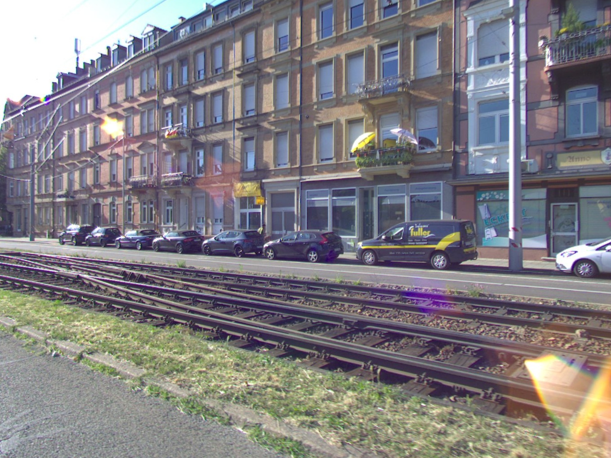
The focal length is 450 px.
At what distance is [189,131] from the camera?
33.5 m

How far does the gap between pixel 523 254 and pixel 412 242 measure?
12.5ft

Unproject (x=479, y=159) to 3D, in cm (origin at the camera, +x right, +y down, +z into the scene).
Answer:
(785, -311, 2115)

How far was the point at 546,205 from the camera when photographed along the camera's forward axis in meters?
19.6

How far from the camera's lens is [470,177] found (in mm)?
20394

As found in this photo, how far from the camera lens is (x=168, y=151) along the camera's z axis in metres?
35.2

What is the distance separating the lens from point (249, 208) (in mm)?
30013

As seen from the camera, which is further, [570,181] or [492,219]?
[492,219]

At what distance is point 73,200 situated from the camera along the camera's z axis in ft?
149

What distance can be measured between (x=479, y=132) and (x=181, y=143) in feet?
68.7

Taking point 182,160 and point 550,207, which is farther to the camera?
point 182,160

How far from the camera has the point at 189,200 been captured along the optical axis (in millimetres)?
33670

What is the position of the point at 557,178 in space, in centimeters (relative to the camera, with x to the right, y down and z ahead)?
(1024, -202, 1927)

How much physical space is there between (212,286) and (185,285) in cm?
66

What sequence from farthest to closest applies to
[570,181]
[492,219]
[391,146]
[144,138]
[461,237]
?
1. [144,138]
2. [391,146]
3. [492,219]
4. [570,181]
5. [461,237]

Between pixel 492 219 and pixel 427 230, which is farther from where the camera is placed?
pixel 492 219

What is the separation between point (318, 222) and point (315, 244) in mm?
8441

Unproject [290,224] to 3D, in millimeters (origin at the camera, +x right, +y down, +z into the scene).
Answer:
(-983, -259, 27947)

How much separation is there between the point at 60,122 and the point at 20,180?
41.9 feet

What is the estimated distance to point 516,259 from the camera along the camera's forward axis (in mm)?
20152

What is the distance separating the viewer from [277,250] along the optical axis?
859 inches

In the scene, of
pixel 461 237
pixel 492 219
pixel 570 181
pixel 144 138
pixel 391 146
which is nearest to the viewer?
pixel 461 237

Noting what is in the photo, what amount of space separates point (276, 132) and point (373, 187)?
7.23 metres
